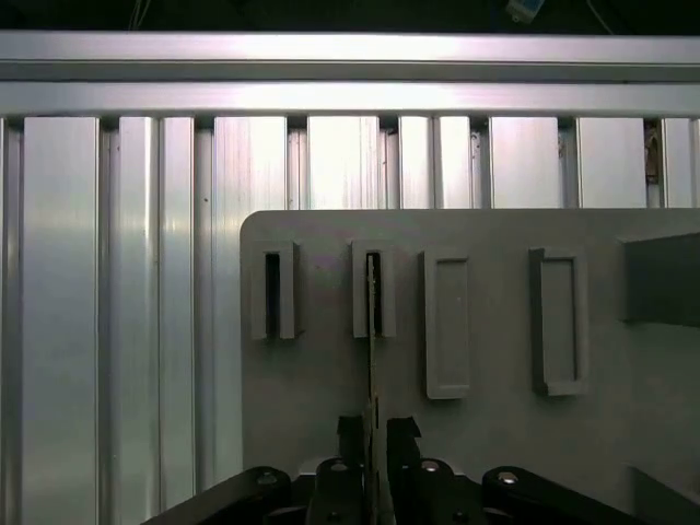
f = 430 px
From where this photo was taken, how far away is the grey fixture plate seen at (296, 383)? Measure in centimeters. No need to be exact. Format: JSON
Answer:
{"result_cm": 18}
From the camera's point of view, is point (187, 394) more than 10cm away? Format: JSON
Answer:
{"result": true}
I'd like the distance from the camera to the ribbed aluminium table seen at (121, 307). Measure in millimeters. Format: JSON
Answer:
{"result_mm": 183}
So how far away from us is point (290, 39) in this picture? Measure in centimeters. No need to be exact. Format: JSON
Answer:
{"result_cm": 19}
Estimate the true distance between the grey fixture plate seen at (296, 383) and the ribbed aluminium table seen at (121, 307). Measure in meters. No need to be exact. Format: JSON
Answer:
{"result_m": 0.08}
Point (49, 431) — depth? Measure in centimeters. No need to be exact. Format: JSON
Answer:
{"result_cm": 18}
